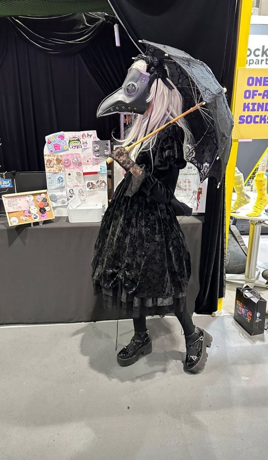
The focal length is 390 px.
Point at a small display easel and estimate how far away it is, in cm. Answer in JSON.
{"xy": [28, 207], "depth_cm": 261.5}
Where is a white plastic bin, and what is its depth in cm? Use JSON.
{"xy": [85, 213], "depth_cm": 266.4}
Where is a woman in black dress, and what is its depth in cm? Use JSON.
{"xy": [147, 216], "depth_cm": 204.2}
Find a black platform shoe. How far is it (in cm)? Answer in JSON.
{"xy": [197, 351], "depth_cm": 240.2}
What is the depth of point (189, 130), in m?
1.94
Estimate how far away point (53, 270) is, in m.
2.72
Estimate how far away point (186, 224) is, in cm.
271.0
